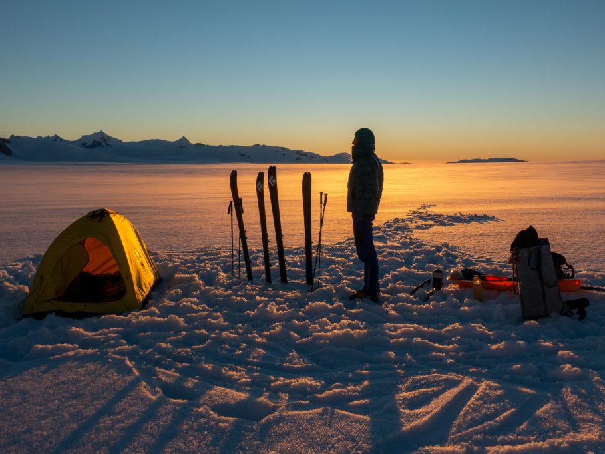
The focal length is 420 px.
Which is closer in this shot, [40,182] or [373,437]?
[373,437]

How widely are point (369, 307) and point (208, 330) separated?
1.96 meters

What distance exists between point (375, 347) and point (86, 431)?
2613 millimetres

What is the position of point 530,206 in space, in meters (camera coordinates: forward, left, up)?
(14.86, -8.07, 0.74)

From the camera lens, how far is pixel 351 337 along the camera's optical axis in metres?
4.35

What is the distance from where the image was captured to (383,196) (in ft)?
67.3

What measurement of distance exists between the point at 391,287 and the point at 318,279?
3.46 feet

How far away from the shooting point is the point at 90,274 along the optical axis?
6176mm

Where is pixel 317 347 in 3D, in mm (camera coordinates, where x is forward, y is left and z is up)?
(4215, -154, -1212)

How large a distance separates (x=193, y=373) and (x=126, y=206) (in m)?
14.3

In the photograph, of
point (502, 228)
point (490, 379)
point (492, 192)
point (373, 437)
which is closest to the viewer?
point (373, 437)

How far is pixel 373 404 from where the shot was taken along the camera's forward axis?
3.20m

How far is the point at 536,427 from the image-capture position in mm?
2879

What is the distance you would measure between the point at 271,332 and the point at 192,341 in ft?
2.73

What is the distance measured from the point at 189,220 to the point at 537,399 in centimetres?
1092

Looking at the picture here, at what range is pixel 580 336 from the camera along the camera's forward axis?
14.2 ft

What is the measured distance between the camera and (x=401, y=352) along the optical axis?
13.4 feet

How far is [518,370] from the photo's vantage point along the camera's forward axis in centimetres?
359

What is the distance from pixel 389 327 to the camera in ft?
15.1

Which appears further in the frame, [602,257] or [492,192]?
[492,192]

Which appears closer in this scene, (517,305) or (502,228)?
(517,305)

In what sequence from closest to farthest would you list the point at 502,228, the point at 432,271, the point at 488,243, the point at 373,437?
the point at 373,437
the point at 432,271
the point at 488,243
the point at 502,228

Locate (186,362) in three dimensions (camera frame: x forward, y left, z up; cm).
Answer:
(393, 109, -127)
